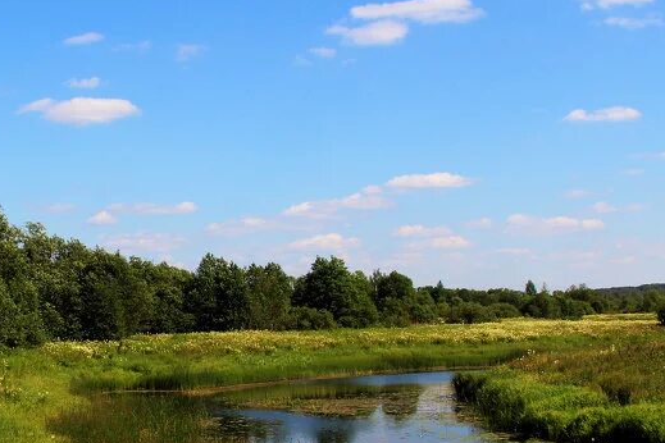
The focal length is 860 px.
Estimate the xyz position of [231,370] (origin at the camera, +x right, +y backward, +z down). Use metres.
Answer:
(-5.49, -45.31, 8.09)

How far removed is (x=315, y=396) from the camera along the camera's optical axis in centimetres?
3810

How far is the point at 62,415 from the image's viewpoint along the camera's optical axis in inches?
923

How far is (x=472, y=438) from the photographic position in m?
24.4

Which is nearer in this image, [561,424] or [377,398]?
[561,424]

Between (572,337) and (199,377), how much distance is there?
33.9 metres

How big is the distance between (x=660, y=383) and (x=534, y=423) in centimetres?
341

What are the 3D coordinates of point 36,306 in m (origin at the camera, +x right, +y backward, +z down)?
(-20.49, -56.72, 5.88)

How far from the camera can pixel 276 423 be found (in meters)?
28.1

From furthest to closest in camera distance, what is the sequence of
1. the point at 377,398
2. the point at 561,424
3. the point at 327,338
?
1. the point at 327,338
2. the point at 377,398
3. the point at 561,424

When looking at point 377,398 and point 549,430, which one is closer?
point 549,430

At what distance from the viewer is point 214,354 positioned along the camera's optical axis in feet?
171

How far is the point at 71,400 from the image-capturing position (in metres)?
28.6

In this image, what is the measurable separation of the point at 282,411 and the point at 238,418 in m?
2.99

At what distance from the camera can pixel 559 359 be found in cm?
3748

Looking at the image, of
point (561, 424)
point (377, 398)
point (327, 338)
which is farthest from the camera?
point (327, 338)

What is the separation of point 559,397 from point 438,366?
2976 centimetres

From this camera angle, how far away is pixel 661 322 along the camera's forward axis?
74.7 m

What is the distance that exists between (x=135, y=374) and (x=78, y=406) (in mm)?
16137

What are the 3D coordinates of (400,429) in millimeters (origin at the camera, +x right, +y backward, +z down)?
(2053, -26671, 6511)

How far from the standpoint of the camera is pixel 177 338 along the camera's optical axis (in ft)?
191

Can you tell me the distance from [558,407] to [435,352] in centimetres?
3232
